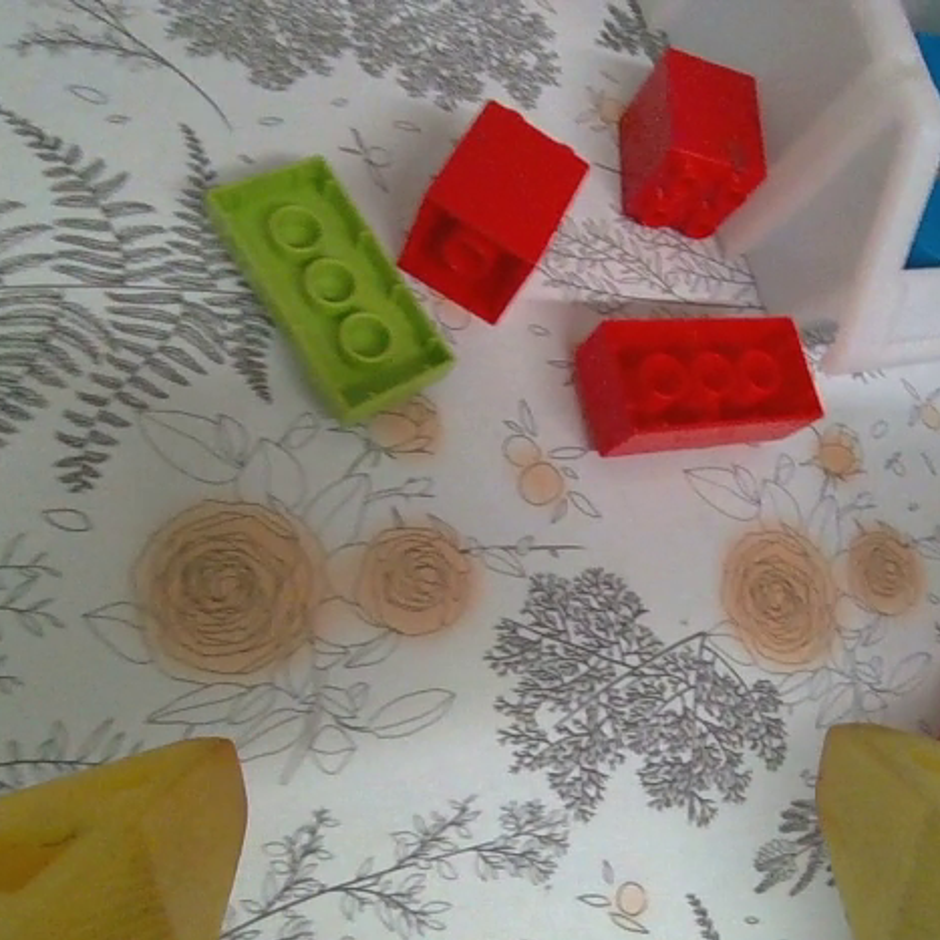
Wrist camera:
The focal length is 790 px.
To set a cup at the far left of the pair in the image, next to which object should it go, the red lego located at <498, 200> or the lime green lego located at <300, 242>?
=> the lime green lego
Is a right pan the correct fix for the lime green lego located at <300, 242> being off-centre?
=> no
